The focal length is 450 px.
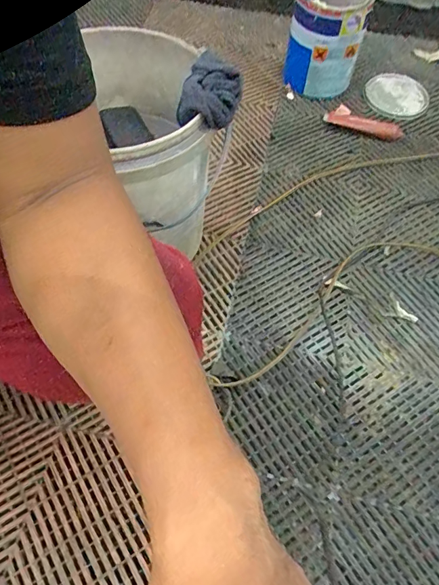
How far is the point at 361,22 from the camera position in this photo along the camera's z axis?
893 millimetres

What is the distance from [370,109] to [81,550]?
1.02 metres

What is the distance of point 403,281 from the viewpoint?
79.9cm

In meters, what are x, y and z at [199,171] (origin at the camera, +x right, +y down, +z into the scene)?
(-0.028, -0.168, 0.618)

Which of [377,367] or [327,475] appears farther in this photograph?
[377,367]

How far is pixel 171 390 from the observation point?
23.9cm

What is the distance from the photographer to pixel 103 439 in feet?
2.12

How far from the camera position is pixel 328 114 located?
3.216ft

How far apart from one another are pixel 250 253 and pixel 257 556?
0.64 meters

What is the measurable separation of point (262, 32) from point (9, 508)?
116.0 cm

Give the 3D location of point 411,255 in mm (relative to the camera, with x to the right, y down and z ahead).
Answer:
(350, -68, 820)

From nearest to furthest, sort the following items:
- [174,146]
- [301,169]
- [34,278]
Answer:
[34,278], [174,146], [301,169]

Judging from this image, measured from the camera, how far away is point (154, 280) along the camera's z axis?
279 mm

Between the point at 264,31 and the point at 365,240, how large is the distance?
0.66 meters

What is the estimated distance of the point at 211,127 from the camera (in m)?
0.54

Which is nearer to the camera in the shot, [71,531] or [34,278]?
[34,278]

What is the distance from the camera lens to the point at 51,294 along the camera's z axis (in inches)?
10.25

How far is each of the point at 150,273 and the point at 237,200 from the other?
25.03 inches

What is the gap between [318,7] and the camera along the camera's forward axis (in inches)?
35.16

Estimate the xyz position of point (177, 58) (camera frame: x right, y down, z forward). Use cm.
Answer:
(-6.3, -35.4, 67.5)

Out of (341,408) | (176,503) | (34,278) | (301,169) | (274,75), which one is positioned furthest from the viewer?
(274,75)

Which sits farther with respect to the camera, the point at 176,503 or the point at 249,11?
the point at 249,11

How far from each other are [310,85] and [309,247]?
42.3 centimetres
